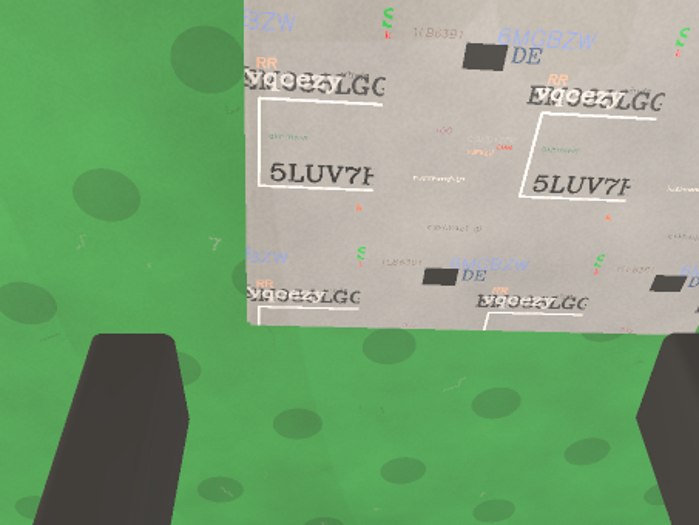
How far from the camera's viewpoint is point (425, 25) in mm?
158

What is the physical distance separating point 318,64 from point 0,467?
0.21 metres

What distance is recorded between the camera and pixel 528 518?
1.111 feet

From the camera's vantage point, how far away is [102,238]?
233 millimetres

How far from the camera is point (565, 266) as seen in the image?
199 millimetres

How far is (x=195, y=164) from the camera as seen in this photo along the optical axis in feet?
0.71

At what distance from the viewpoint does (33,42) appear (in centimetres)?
19.5

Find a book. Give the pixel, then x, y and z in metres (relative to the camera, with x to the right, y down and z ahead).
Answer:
(523, 116), at (0.036, -0.030, 0.172)

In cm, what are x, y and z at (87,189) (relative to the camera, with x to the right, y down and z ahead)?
(-6.8, -1.9, 22.2)

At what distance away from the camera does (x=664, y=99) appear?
0.17m

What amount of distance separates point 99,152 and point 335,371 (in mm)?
104

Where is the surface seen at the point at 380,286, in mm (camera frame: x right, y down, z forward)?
(7, 6, 201)

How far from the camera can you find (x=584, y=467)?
12.45 inches
